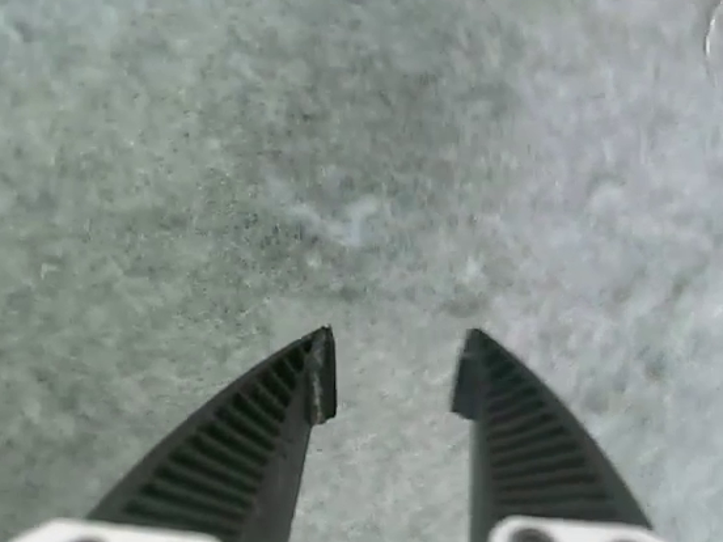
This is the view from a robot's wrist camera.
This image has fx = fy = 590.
Question: Could you estimate how far the spot at (456, 419) is from the camera?
Answer: 21.7cm

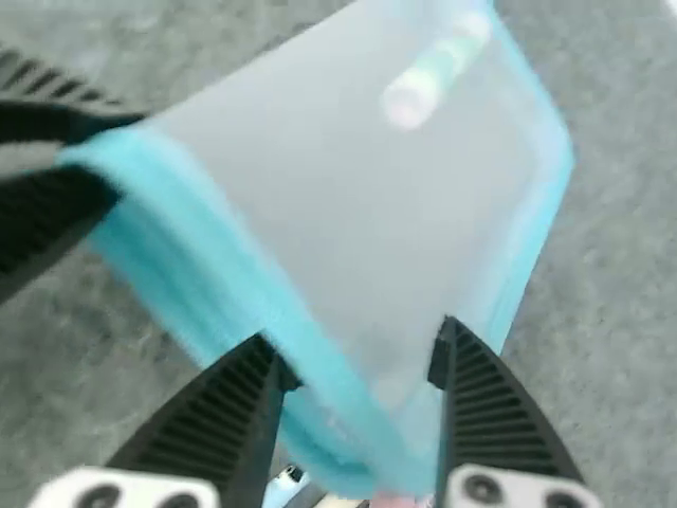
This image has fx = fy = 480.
Question: Could you estimate how far the spot at (598, 238) is from the camera?
Answer: 26.6cm

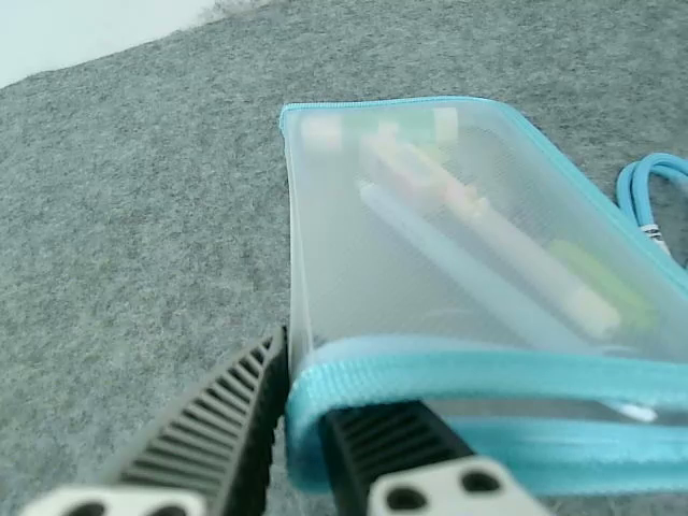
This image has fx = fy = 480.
Question: Could you estimate how far the spot at (340, 96) is from the camera?
Answer: 30.2cm

